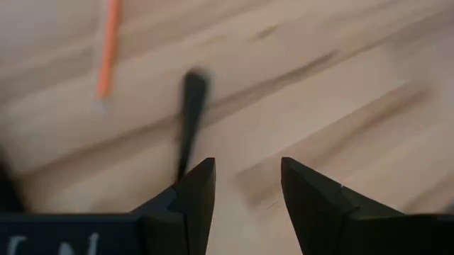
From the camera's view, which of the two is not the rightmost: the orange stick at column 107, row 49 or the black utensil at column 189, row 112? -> The orange stick.
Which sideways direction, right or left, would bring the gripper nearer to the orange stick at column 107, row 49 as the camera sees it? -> Left.
